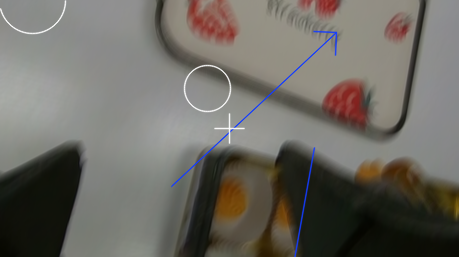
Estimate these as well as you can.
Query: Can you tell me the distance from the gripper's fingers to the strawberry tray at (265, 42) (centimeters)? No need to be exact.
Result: 28 cm.
